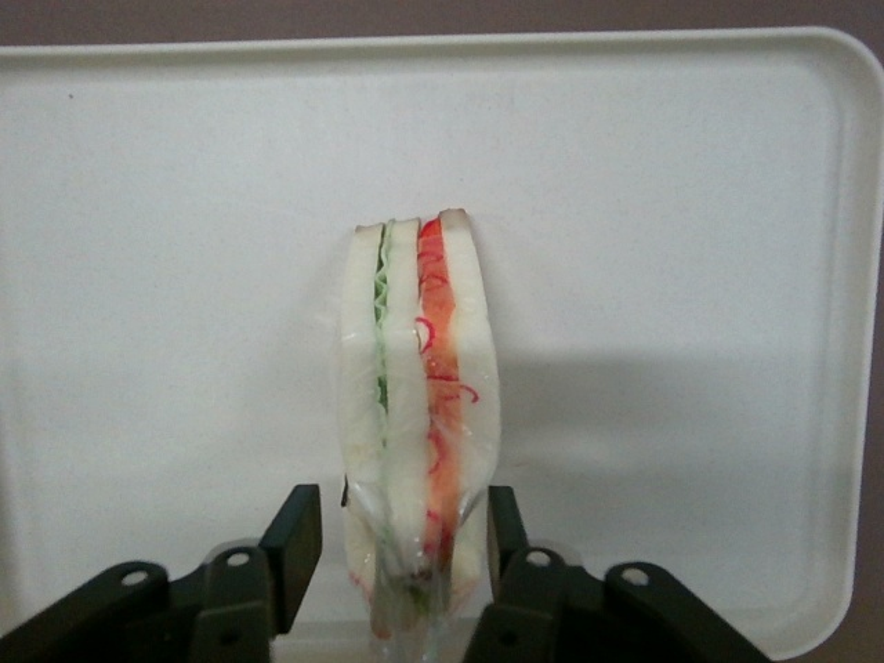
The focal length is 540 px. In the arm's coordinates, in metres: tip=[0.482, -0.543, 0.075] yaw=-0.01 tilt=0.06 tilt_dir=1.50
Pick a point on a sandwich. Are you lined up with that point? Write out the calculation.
Sandwich: pixel (415, 401)
Going straight down, the gripper lands at: (405, 510)
Error right in the picture ~ 0.004 m
Error up in the picture ~ 0.035 m
Picture right, in the arm's axes = (cos(yaw), sin(yaw)) = (cos(-0.01), sin(-0.01)) = (1.000, -0.010)
Picture up, in the arm's axes = (-sin(yaw), cos(yaw)) = (0.010, 1.000)
Move = error right * picture right + error up * picture up = 0.004 * (1.000, -0.010) + 0.035 * (0.010, 1.000) = (0.004, 0.035) m
Target = tip + move = (0.482, -0.543) + (0.004, 0.035) = (0.486, -0.508) m
Length of the move = sqrt(0.004**2 + 0.035**2) = 0.035 m
Lined up (within 0.02 m)? 0.035 >= 0.02, so no
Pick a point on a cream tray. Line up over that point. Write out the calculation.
Cream tray: pixel (663, 209)
Going straight down, the gripper lands at: (405, 510)
Error right in the picture ~ 0.104 m
Error up in the picture ~ 0.098 m
Picture right, in the arm's axes = (cos(yaw), sin(yaw)) = (cos(-0.01), sin(-0.01)) = (1.000, -0.010)
Picture up, in the arm's axes = (-sin(yaw), cos(yaw)) = (0.010, 1.000)
Move = error right * picture right + error up * picture up = 0.104 * (1.000, -0.010) + 0.098 * (0.010, 1.000) = (0.105, 0.097) m
Target = tip + move = (0.482, -0.543) + (0.105, 0.097) = (0.587, -0.446) m
Length of the move = sqrt(0.105**2 + 0.097**2) = 0.143 m
Lined up before moving (within 0.02 m)? 0.143 >= 0.02, so no
